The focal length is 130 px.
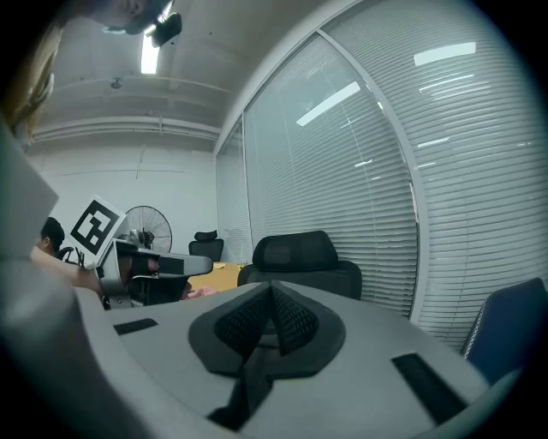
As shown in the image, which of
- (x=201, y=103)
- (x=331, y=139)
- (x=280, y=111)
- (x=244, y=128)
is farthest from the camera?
(x=201, y=103)

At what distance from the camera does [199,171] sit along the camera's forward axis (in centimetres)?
198.3

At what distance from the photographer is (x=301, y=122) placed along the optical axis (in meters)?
0.659

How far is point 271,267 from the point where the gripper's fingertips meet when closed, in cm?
46.6

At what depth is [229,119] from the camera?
1.530 meters

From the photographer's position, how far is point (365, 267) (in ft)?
1.464

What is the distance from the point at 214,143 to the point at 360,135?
2459 mm

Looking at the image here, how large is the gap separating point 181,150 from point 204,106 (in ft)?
2.925

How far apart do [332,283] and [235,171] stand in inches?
54.73

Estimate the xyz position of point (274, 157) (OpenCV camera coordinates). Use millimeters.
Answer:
(8, -408, 860)

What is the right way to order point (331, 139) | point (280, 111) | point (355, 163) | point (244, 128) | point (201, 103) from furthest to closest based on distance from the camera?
point (201, 103) > point (244, 128) > point (280, 111) > point (331, 139) > point (355, 163)

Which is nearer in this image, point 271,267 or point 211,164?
point 271,267

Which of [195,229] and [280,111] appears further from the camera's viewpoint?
[195,229]

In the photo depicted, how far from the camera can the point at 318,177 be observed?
2.001 ft

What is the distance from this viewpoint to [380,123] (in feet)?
1.177

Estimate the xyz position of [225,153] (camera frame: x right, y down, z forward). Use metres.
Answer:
(-0.668, -0.867, 1.658)

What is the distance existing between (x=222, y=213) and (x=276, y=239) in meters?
1.388

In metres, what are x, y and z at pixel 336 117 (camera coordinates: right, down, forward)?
(0.304, -0.477, 0.501)

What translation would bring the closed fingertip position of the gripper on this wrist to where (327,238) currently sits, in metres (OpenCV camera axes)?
(0.226, 0.041, 0.389)

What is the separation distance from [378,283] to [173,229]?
230.9 centimetres

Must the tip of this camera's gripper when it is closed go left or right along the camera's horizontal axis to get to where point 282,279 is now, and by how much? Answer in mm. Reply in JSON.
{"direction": "right", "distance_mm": 48}

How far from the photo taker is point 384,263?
0.389 metres

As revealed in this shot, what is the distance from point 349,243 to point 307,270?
0.708ft

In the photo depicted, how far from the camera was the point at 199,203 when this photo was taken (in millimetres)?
1913

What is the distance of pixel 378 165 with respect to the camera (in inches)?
15.56

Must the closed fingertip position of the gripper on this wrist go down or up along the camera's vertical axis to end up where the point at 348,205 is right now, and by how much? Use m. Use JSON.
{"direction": "up", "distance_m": 0.097}

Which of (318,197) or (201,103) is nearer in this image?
(318,197)
